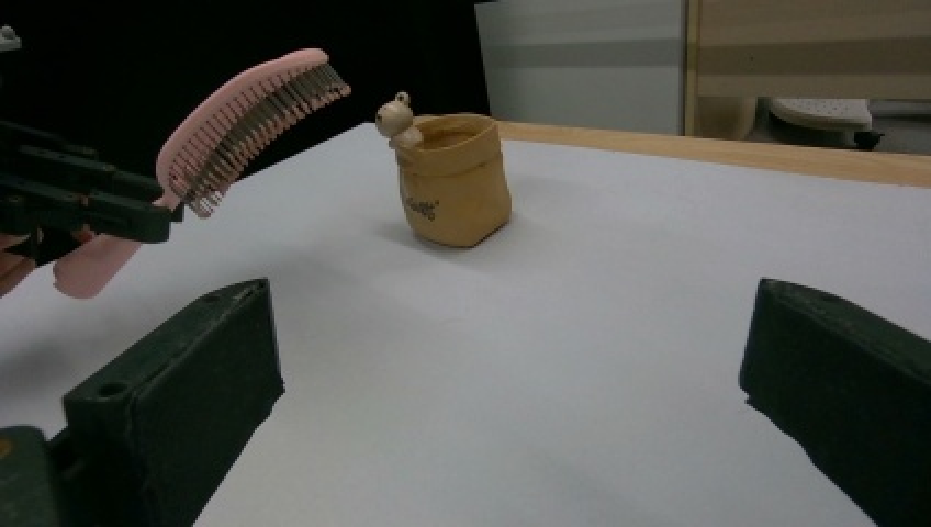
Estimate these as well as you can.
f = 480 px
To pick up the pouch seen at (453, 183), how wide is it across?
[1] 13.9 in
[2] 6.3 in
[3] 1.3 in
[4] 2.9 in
4
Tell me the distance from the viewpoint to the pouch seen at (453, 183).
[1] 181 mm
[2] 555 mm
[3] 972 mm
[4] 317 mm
4
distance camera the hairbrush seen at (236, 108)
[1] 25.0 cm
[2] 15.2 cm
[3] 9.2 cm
1
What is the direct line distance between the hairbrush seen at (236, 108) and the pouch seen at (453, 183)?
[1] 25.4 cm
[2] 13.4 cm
2
